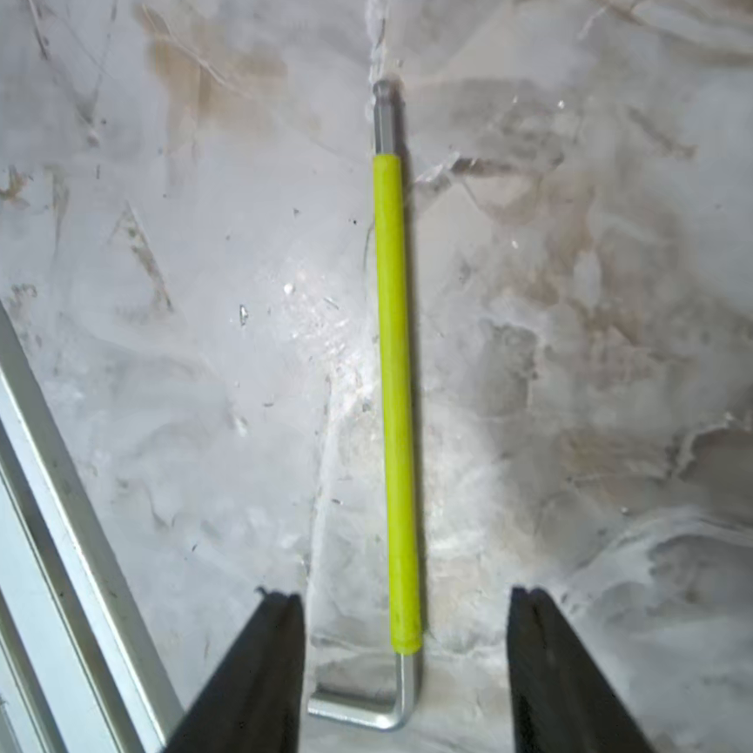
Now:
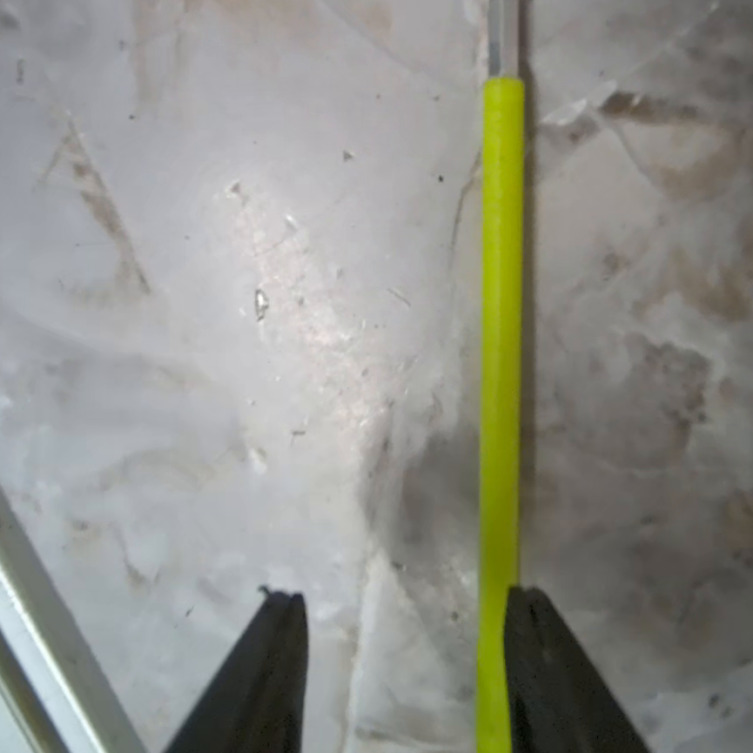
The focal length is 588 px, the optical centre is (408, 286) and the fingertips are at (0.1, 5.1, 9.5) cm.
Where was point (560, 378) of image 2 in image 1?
[438, 353]
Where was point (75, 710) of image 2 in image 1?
[115, 636]
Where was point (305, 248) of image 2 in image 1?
[271, 274]
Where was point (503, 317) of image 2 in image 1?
[392, 309]
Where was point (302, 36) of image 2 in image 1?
[267, 137]
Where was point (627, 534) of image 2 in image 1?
[491, 468]
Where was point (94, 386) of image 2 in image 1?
[136, 379]
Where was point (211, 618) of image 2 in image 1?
[210, 551]
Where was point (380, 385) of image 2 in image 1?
[321, 366]
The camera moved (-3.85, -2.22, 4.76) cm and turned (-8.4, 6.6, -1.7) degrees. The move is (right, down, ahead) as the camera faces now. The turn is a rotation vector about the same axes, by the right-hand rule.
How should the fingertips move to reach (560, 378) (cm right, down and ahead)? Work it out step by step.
Match in image 1: (438, 353)
Lens distortion: small
Corrected for the turn = (438, 353) rotated by (8.4, -6.6, 1.7) degrees = (369, 266)
Shift in x = 369 - 560 = -191 px
Pixels from centre = 369 - 408 = -39 px
Depth = (focal length · move right - pixels from centre · move ahead) / shift = (588 · (-3.85) - (-39) · 4.76) / (-191) = (-2263.8 - (-185.64)) / (-191) = -2078.16 / (-191) = 10.9 cm
Right of the camera = (x - centre x) · depth / focal length = (560 - 408) · 10.9 / 588 = 2.8 cm
Down from the camera = (y - centre y) · depth / focal length = (378 - 286) · 10.9 / 588 = 1.7 cm
From the fingertips = (right, down, depth) - fingertips = (2.8, 1.7, 10.9) - (0.1, 5.1, 9.5) = (2.7, -3.4, 1.4) cm
Between the fingers? no
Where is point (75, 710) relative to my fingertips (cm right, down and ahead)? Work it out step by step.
Match in image 1: (115, 636)
Lens distortion: small
Corrected for the turn = (115, 636) rotated by (8.4, -6.6, 1.7) degrees = (42, 537)
Shift in y = 537 - 710 = -173 px
Pixels from centre = 537 - 286 = 251 px
Depth = (focal length · move down - pixels from centre · move ahead) / shift = (588 · (-2.22) - 251 · 4.76) / (-173) = (-1305.36 - 1194.76) / (-173) = -2500.12 / (-173) = 14.5 cm
Right of the camera ≈ -8.2 cm
Down from the camera ≈ 9.8 cm
From the fingertips = (right, down, depth) - fingertips = (-8.2, 9.8, 14.5) - (0.1, 5.1, 9.5) = (-8.3, 4.7, 5.0) cm
Between the fingers? no
